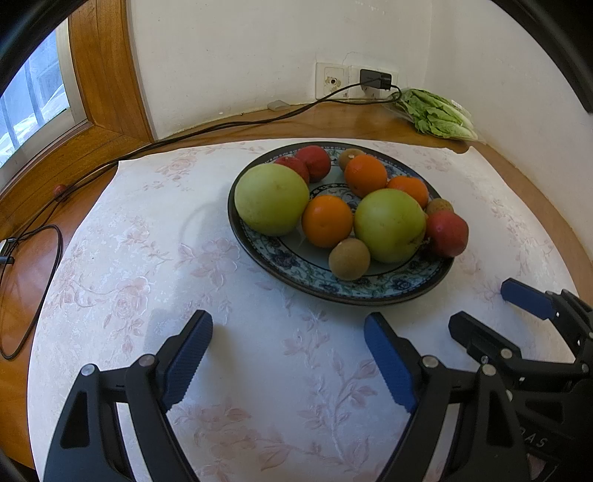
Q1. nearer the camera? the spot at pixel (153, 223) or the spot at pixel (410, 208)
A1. the spot at pixel (410, 208)

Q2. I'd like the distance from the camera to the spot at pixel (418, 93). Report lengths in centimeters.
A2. ~32.4cm

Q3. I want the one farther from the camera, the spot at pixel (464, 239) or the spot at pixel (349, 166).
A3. the spot at pixel (349, 166)

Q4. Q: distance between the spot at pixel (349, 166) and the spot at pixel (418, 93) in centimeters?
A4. ~38.1cm

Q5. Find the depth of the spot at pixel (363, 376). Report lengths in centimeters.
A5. ~10.0cm

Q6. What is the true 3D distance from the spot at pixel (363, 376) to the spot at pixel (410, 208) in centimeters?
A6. ~9.4cm

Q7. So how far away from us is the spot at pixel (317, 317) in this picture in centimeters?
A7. ~12.2cm

